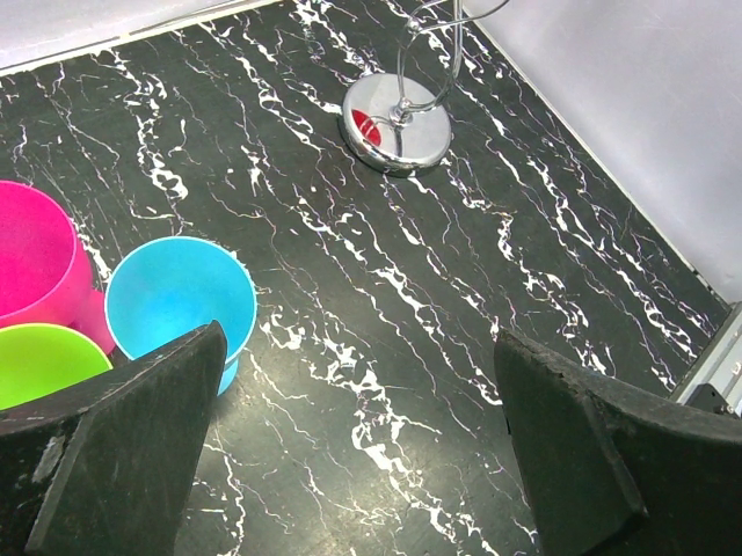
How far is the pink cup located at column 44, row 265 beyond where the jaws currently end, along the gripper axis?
About 0.130 metres

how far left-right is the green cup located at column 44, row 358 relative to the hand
Left: 0.175 metres

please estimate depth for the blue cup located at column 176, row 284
About 0.307 metres

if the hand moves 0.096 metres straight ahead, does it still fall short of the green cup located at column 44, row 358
No

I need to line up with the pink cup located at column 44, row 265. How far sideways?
Left: 0.224 metres

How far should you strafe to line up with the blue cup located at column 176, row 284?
Left: 0.125 metres

